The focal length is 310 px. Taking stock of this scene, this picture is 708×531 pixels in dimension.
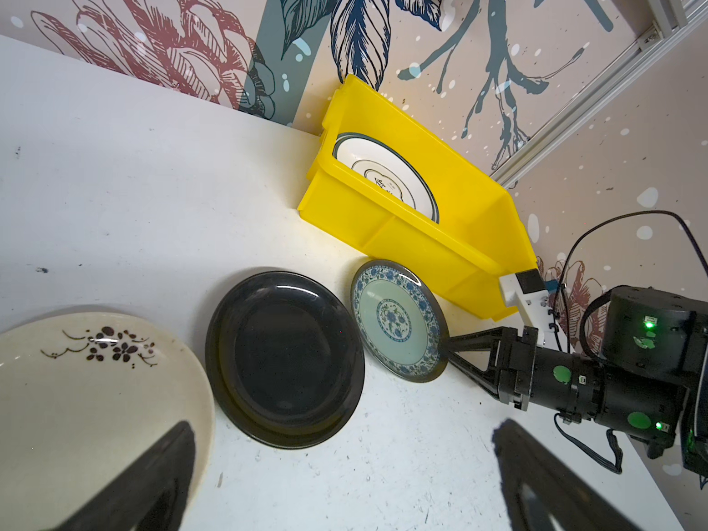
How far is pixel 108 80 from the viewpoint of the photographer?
33.6 centimetres

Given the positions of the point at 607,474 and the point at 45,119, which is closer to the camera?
the point at 45,119

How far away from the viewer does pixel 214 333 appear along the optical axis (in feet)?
0.820

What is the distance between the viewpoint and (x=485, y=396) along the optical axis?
0.413 meters

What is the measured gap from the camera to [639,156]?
600mm

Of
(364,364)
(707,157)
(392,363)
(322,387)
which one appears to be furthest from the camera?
(707,157)

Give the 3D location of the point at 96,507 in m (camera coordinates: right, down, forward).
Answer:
(-0.053, 0.047, 0.062)

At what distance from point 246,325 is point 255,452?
9.4 centimetres

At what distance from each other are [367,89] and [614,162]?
0.529 meters

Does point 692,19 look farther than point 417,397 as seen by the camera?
Yes

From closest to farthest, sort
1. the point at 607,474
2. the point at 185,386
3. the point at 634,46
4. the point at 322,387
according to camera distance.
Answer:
1. the point at 185,386
2. the point at 322,387
3. the point at 607,474
4. the point at 634,46

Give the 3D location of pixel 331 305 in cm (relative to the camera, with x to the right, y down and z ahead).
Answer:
(-2.5, 4.0, 32.9)

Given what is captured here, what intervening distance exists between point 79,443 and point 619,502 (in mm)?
642

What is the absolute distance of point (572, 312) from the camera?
0.687 m

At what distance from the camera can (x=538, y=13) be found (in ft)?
1.622

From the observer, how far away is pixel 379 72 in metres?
0.491

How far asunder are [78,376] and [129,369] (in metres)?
0.028

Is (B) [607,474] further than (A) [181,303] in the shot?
Yes

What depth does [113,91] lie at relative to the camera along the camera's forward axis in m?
0.333

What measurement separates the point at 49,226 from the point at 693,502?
95.4 centimetres

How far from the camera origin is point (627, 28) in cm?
56.4

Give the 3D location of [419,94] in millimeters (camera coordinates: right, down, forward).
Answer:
(116, -287, 552)

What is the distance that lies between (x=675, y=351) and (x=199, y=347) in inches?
15.11
